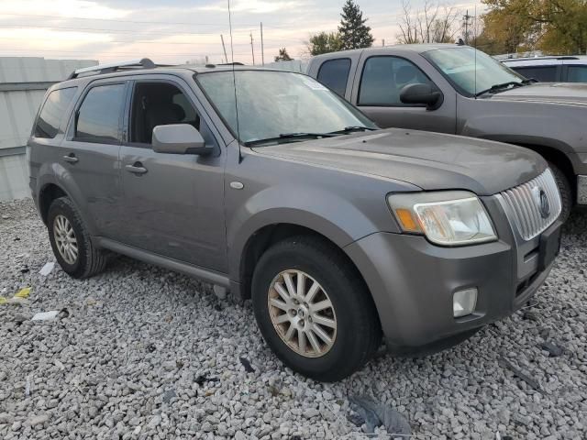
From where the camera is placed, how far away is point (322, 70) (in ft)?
19.8

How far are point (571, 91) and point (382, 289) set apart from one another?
375 cm

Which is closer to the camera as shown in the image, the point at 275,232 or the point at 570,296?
the point at 275,232

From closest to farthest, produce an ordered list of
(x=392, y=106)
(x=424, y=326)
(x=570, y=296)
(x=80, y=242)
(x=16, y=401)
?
1. (x=424, y=326)
2. (x=16, y=401)
3. (x=570, y=296)
4. (x=80, y=242)
5. (x=392, y=106)

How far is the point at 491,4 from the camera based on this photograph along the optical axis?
20500mm

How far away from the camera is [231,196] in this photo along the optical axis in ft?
9.71

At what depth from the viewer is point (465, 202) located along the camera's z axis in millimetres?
2354

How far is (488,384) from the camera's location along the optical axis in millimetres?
2746

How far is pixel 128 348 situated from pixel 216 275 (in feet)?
2.65

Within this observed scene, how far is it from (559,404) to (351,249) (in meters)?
1.35

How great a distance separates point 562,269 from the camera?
420 cm

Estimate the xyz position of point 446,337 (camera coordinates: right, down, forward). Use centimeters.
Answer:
(74, 57, 242)

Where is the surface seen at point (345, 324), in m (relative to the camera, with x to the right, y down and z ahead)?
(0.26, 0.53, 2.51)

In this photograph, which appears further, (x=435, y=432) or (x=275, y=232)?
(x=275, y=232)

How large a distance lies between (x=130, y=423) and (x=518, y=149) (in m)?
2.76

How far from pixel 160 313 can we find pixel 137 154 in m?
1.23

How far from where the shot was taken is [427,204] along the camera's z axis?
90.9 inches

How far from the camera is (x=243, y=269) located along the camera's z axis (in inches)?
120

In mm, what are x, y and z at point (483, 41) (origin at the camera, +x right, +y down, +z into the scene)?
(6918, -6485, 18172)

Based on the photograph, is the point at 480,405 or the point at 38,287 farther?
the point at 38,287

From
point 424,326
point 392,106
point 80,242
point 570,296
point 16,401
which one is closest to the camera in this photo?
point 424,326

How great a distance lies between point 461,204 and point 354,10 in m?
61.5

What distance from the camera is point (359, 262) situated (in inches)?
94.0
